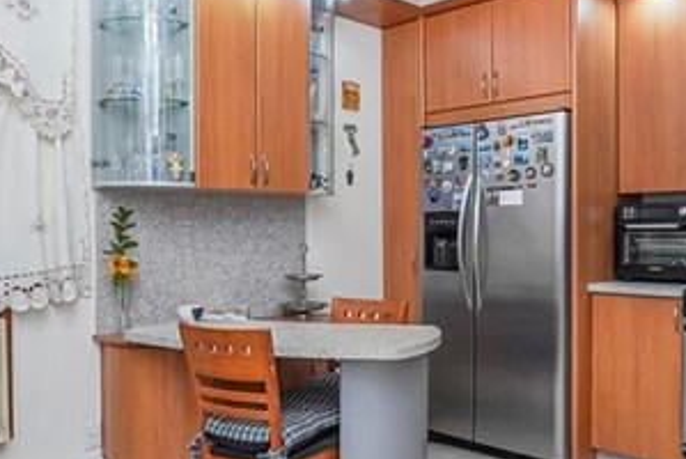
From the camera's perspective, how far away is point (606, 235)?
3642 mm

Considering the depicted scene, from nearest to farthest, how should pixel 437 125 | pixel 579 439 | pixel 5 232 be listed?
pixel 5 232 < pixel 579 439 < pixel 437 125

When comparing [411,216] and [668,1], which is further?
[411,216]

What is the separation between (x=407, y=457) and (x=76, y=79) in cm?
214

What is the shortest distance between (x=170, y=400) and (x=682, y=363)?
7.79 feet

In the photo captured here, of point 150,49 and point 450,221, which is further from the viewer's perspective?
point 450,221

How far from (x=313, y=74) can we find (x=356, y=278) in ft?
4.23

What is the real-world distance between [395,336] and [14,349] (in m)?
1.58

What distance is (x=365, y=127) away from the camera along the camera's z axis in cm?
431

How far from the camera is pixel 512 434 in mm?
3599

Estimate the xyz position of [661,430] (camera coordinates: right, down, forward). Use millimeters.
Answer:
(1585, 993, 3246)

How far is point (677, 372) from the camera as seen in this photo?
3.19 metres

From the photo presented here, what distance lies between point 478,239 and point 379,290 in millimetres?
888

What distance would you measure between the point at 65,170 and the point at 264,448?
149 centimetres

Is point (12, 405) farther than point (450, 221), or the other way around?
point (450, 221)

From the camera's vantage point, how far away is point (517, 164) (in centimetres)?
358

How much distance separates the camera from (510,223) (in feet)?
11.8

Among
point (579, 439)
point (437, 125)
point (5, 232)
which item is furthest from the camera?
point (437, 125)

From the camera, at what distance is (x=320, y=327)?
295 cm

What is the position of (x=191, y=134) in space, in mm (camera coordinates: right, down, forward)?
(-663, -425, 3119)

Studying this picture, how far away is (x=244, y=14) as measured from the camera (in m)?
3.28

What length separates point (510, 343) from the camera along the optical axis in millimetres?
3604

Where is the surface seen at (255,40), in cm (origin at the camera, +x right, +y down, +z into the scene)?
(-40, -91, 332)
